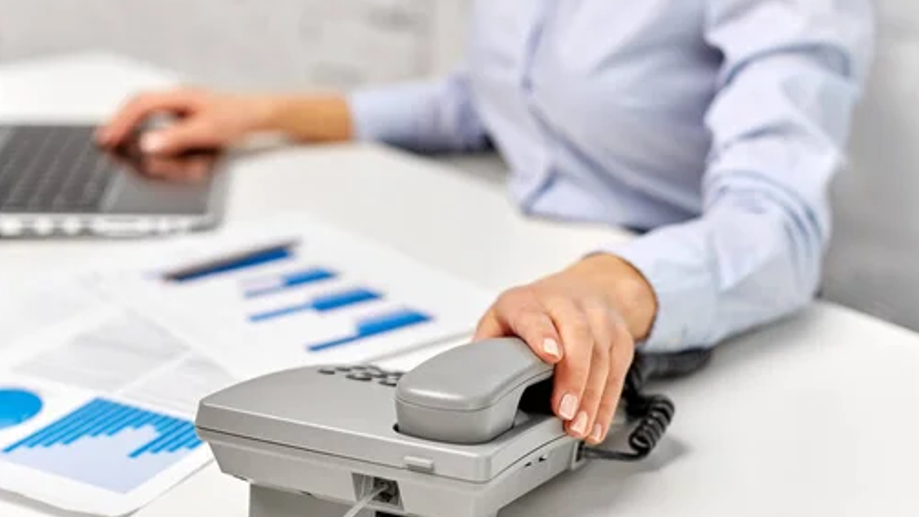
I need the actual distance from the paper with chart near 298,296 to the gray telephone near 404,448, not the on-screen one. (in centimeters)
About 33.0 centimeters

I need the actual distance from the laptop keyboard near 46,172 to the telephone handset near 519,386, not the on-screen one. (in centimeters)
About 65.5 centimeters

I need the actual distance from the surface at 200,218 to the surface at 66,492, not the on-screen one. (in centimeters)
About 42.4 centimeters

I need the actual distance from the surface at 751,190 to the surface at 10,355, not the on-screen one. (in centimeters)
About 49.5 centimeters

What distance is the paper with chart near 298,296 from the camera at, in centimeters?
About 121.8 centimeters

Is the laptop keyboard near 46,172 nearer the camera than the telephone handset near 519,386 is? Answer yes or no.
No

